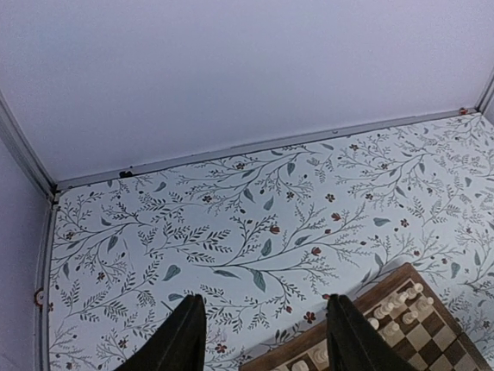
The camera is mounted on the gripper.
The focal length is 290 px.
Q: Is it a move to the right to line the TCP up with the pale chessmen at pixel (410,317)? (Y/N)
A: Y
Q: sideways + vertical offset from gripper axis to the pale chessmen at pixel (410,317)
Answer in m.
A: 0.194 meters right and 0.243 meters down
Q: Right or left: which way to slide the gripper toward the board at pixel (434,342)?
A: right
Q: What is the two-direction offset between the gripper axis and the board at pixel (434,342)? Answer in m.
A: 0.230 meters right and 0.270 meters down
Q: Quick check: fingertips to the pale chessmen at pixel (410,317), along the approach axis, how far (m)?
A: 0.140 meters
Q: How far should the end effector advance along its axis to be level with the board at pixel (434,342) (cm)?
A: 10.5 centimeters
